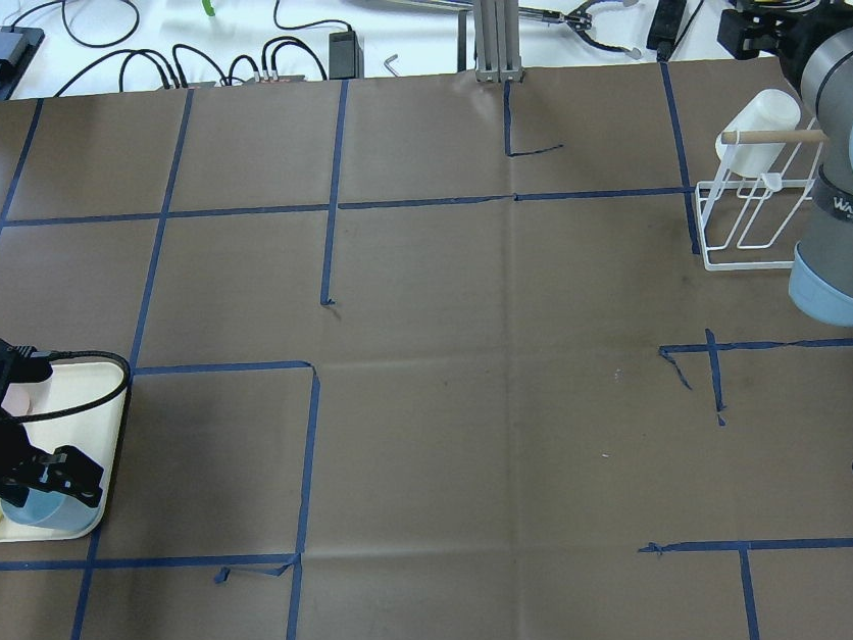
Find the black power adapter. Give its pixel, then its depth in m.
(345, 54), 1.206 m
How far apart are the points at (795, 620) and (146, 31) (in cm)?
139.2
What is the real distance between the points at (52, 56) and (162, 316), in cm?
68.8
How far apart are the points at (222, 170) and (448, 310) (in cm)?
41.6
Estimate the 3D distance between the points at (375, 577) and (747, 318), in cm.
54.2
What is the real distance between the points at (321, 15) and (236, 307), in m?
0.642
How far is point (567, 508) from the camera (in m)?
0.802
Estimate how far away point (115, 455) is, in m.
0.857
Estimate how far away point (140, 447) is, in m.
0.863
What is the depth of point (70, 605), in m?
0.794
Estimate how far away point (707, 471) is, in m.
0.813
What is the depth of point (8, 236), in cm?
100.2
